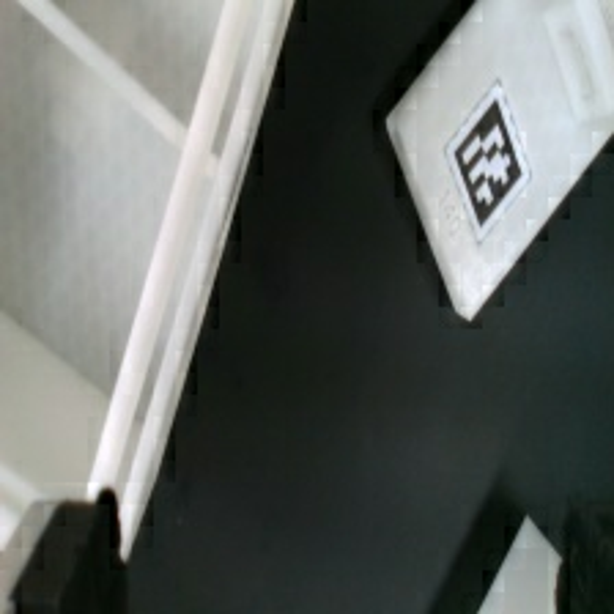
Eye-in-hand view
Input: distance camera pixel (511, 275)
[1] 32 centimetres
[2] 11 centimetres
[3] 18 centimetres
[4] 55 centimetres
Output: [3]
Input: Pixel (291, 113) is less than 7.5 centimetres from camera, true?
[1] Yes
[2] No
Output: [2]
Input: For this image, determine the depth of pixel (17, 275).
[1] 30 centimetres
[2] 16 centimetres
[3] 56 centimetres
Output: [2]
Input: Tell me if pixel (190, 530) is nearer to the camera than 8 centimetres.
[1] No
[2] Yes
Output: [1]
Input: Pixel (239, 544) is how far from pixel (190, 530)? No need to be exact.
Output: 2 centimetres
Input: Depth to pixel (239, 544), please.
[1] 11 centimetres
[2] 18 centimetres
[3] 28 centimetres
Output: [2]
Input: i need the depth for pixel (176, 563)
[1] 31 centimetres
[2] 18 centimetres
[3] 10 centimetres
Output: [2]
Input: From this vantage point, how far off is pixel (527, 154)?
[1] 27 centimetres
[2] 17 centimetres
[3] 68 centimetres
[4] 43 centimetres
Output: [2]
